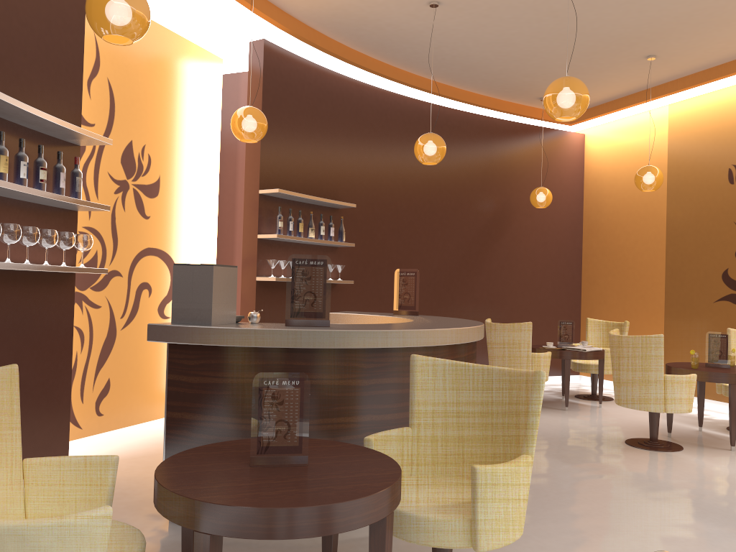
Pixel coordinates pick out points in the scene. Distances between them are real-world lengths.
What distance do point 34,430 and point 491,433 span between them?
2.87 metres

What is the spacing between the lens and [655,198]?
8.57 metres

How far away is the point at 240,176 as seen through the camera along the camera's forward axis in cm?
738

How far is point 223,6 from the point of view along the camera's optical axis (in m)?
5.84

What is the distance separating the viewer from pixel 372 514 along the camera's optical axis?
79.4 inches

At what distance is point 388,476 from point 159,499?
758 millimetres

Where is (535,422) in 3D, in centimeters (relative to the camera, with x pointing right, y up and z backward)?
(68, -60, -258)

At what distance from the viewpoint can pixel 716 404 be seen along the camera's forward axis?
7.77m

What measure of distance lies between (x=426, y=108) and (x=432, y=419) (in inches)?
239

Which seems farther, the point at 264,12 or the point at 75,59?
the point at 264,12

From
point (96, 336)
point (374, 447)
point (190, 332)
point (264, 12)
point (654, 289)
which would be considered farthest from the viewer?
point (654, 289)

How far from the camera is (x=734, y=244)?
24.7 feet

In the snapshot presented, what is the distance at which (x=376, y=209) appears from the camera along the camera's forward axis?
25.7 feet

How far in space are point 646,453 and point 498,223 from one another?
14.1 feet

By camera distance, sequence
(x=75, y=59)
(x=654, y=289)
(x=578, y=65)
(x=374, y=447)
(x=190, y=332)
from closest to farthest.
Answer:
(x=374, y=447) → (x=190, y=332) → (x=75, y=59) → (x=578, y=65) → (x=654, y=289)

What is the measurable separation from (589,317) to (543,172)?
2.29m

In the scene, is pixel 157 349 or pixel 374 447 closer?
pixel 374 447

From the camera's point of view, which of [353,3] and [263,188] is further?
[263,188]

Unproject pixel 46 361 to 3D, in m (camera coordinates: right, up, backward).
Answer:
(-2.06, -0.55, -4.08)

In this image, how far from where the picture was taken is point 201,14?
6030 millimetres

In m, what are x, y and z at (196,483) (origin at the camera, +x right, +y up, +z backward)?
(-0.56, -0.68, -2.08)

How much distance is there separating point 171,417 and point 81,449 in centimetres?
197

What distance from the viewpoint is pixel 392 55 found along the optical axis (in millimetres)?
7298
